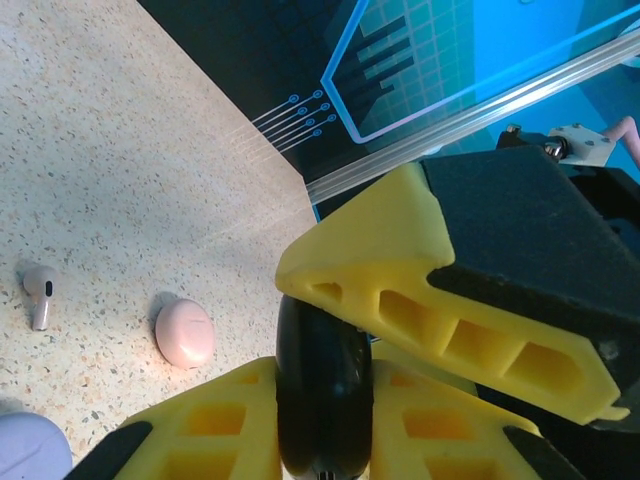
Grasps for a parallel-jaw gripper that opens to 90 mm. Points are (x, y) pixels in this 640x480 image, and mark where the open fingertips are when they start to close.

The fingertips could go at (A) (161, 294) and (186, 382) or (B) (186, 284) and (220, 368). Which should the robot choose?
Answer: A

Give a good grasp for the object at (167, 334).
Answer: [[160, 289], [195, 384]]

